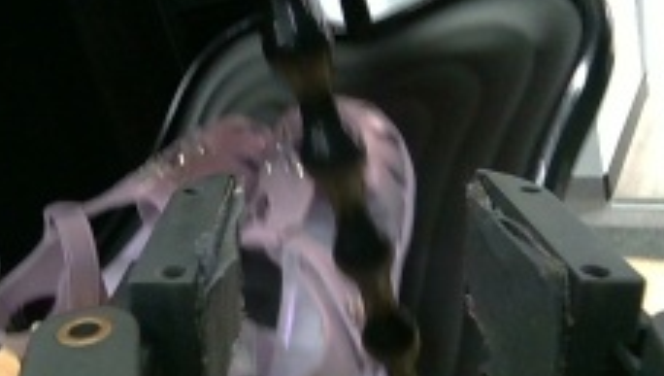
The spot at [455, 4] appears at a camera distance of 35.9cm.
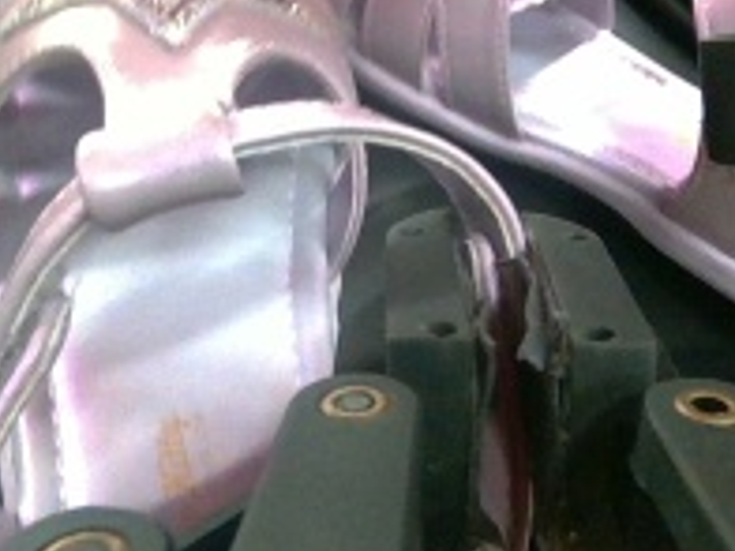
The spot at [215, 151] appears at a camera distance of 8.6cm.
